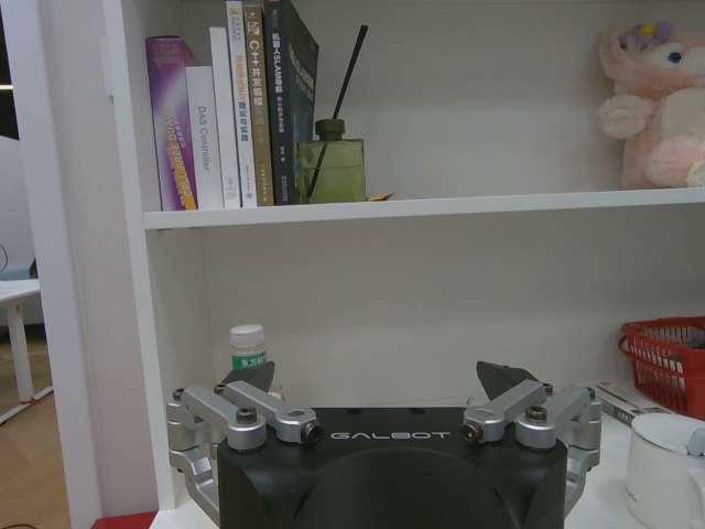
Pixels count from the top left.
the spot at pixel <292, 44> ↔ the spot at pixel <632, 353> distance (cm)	72.7
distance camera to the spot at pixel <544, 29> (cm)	72.0
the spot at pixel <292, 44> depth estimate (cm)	54.3
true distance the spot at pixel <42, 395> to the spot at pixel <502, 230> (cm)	327.9
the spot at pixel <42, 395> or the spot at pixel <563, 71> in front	spot at pixel <563, 71>
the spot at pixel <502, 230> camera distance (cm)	75.5
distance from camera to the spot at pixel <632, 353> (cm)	73.9
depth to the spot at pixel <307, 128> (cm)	63.9
